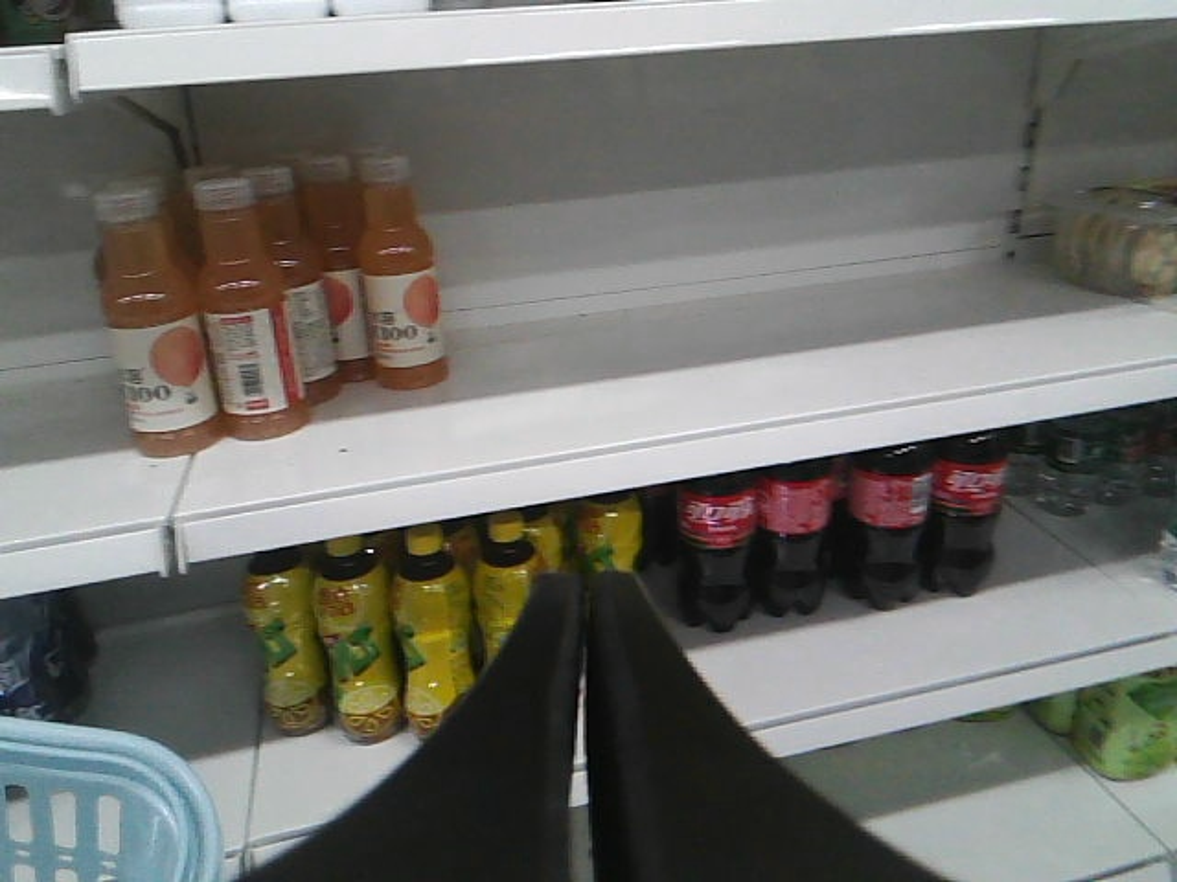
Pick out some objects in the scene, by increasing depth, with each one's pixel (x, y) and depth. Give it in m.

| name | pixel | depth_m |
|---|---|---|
| orange sauce bottle | [149, 302] | 0.659 |
| orange sauce bottle | [241, 293] | 0.678 |
| orange sauce bottle | [278, 212] | 0.719 |
| yellow bottle | [431, 610] | 0.761 |
| orange sauce bottle | [396, 256] | 0.764 |
| yellow bottle | [508, 566] | 0.767 |
| yellow bottle | [352, 614] | 0.769 |
| yellow bottle | [278, 585] | 0.774 |
| orange sauce bottle | [331, 201] | 0.776 |
| yellow bottle | [541, 528] | 0.810 |
| yellow bottle | [609, 526] | 0.859 |
| dark cola bottle | [716, 513] | 0.879 |
| dark cola bottle | [891, 487] | 0.902 |
| clear plastic container | [1120, 241] | 0.902 |
| dark cola bottle | [970, 471] | 0.910 |
| dark cola bottle | [786, 561] | 0.923 |
| green package | [1126, 728] | 1.019 |
| green package | [1056, 713] | 1.100 |

